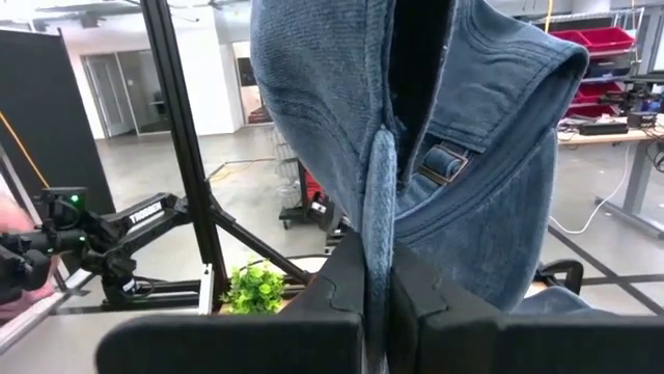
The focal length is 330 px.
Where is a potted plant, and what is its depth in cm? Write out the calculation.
Pixel: (254, 296)
Edges: (230, 287), (283, 287)
Size in the image = 283 - 230 = 53 px
Real size ≈ 9.6 cm
Depth = focal length * real size / size in the image = 330 * 9.6 / 53 = 59.8 cm
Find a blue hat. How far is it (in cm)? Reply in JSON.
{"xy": [381, 88], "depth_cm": 8.5}
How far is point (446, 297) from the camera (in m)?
0.063
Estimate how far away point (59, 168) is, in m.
2.402
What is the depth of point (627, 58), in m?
4.746
